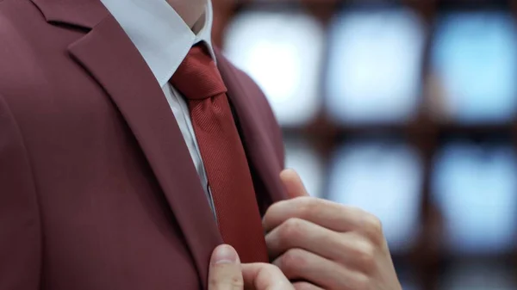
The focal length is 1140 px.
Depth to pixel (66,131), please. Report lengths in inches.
Roughly 39.0in.
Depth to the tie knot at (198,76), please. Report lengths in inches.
Roughly 44.6in.
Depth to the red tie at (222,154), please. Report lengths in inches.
Roughly 44.4in.
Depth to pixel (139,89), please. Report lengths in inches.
Roughly 41.0in.
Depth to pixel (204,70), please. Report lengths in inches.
Roughly 44.9in.
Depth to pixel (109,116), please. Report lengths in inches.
Roughly 40.1in.
